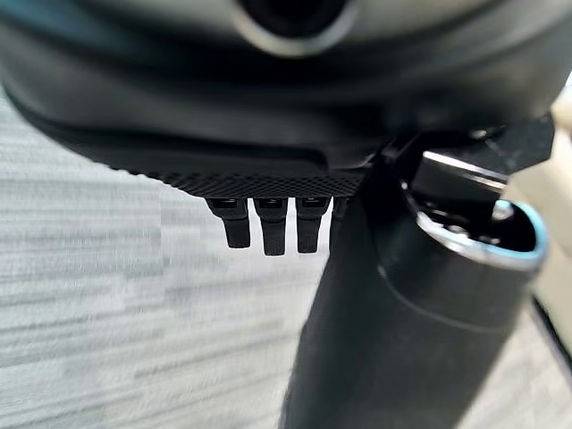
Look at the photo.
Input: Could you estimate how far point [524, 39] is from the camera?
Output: Approximately 4 centimeters
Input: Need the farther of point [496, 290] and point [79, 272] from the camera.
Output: Point [79, 272]
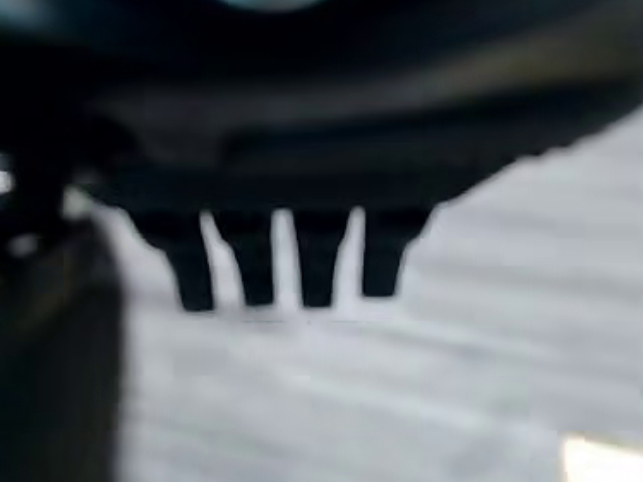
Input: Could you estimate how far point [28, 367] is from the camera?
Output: Approximately 7 centimeters
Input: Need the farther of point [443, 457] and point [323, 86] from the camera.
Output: Point [443, 457]
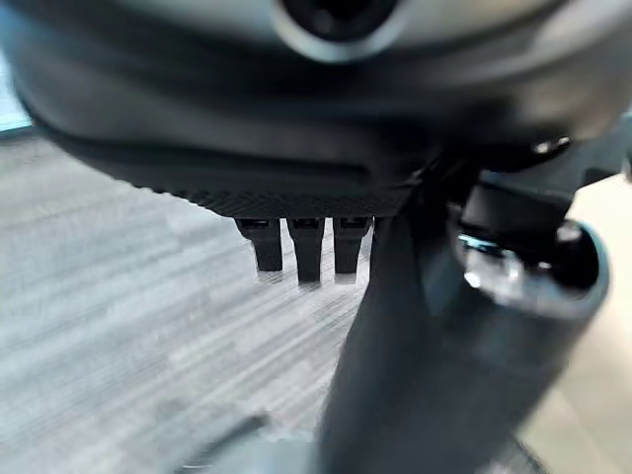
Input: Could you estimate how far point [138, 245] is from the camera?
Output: Approximately 61 centimeters
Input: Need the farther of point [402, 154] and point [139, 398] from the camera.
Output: Point [139, 398]
